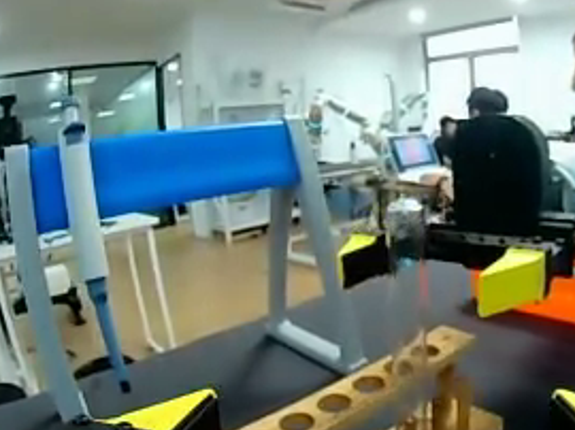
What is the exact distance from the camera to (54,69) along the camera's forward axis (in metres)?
5.084

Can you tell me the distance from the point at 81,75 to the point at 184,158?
5.833 meters

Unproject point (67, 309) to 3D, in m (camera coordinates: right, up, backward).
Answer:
(-1.732, -0.690, -3.154)

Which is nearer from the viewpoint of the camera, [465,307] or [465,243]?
[465,243]

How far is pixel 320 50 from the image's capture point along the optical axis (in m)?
5.490

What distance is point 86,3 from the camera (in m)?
3.858

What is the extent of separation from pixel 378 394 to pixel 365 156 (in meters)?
3.666

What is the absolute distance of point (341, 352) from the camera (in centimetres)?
46.6

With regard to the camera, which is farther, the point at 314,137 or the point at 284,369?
the point at 314,137

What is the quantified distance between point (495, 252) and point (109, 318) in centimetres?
28.3

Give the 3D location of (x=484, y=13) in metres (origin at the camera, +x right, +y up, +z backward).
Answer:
(2.360, 2.595, -4.917)

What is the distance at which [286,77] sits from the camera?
5279 mm

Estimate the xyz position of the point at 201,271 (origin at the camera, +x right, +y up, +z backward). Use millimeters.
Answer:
(-747, -472, -3820)

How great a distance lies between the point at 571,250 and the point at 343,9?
5.295 m

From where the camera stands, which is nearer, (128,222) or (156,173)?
(156,173)

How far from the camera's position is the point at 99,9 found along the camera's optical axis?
4137 mm

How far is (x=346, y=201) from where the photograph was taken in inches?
201.76

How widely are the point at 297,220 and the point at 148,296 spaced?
2.364 meters

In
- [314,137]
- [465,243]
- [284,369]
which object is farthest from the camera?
[314,137]

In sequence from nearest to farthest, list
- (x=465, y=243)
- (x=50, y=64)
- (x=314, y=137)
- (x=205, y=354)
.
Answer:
(x=465, y=243) → (x=205, y=354) → (x=314, y=137) → (x=50, y=64)

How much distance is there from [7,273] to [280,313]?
3.492 m

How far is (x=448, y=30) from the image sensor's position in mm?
5780

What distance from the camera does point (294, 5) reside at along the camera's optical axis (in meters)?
4.642
